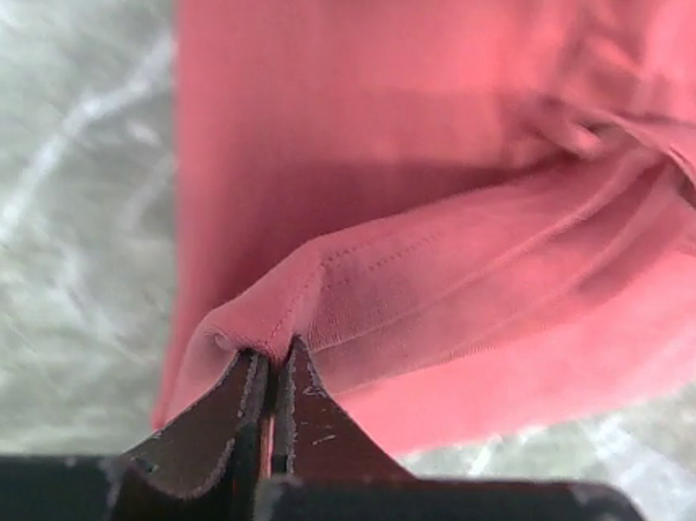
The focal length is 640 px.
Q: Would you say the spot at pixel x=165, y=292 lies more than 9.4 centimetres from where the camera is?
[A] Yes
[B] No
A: [A] Yes
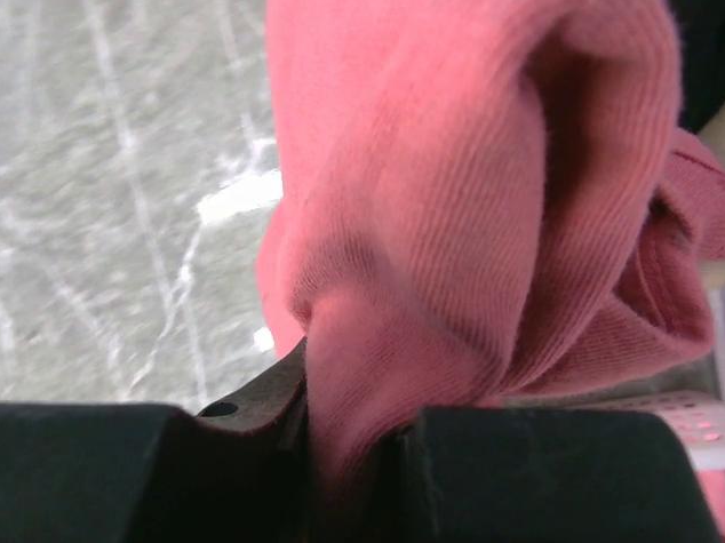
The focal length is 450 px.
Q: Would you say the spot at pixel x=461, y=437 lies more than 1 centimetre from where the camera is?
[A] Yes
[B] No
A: [A] Yes
